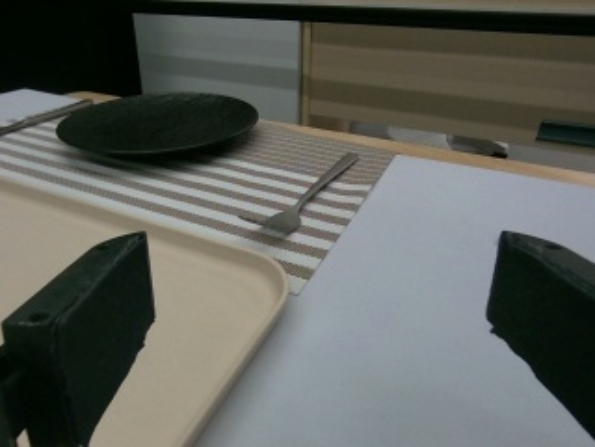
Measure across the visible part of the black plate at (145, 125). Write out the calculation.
Actual size ≈ 20.2 cm
Edge pixels: (59, 137), (254, 110)
Size in pixels = √((254 - 59)² + (137 - 110)²) = 197 px
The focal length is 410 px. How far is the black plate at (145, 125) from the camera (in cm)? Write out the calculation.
Distance from the camera = focal length · actual size / size in pixels = 410 · 20.2 / 197 = 42.0 cm
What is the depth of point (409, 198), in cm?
33.1
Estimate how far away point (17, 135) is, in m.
0.45
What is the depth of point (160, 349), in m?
0.19
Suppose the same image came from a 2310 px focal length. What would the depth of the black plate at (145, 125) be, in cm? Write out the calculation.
Distance from the camera = focal length · actual size / size in pixels = 2310 · 20.2 / 197 = 236.9 cm
